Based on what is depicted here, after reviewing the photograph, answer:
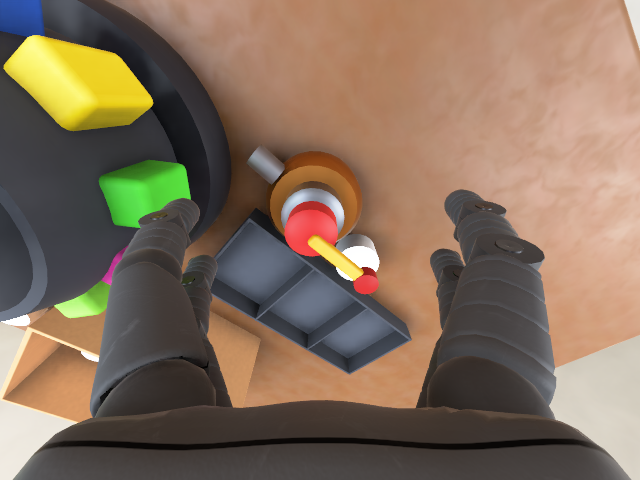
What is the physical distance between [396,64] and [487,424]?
0.297 meters

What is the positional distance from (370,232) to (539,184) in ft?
0.723

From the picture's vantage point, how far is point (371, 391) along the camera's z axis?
0.558 meters

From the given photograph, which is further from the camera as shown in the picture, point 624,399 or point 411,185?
point 624,399

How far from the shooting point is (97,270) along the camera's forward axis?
0.587 ft

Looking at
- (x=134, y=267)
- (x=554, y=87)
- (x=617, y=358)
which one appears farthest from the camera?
(x=617, y=358)

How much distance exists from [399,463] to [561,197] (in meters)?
0.426

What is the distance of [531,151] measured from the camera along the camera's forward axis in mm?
280

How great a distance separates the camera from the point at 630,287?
1.258 feet

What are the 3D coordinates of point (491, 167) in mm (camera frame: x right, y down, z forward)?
(213, -90, 290)

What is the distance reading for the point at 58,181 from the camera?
0.448ft

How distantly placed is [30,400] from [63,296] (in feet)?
1.220

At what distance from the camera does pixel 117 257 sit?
189mm

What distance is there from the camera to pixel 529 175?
0.294m

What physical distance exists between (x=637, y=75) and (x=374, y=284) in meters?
0.346

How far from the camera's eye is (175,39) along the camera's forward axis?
23.2 centimetres

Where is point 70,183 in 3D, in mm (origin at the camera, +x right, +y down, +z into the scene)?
(-151, -34, 141)

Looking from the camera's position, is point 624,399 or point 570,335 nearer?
point 570,335

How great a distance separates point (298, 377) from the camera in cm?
53.3

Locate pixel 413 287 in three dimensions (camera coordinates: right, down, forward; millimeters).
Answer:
(156, 79, 391)

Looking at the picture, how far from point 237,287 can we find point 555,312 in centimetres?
55.9

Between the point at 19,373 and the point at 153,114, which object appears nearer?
the point at 153,114

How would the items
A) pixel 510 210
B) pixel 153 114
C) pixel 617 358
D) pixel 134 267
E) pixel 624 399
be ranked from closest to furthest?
pixel 134 267 < pixel 153 114 < pixel 510 210 < pixel 624 399 < pixel 617 358
